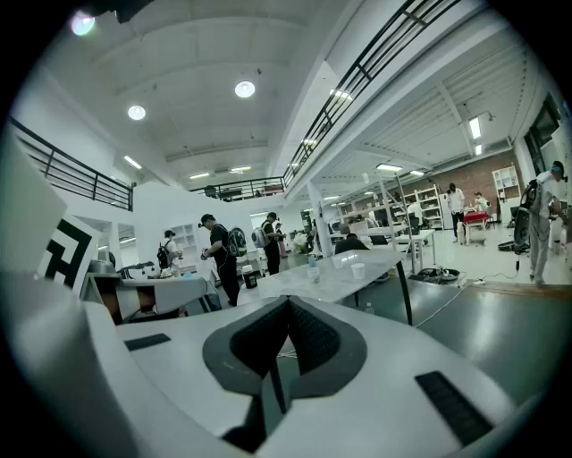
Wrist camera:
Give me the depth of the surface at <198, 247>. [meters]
3.358 m
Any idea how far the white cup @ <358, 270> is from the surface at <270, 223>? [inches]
91.8 in
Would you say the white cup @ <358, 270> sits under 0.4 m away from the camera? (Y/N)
N
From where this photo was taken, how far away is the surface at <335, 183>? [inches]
176.6 in
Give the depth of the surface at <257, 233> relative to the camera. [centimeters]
272.4 cm
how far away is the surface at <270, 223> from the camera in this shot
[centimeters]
283.5 cm
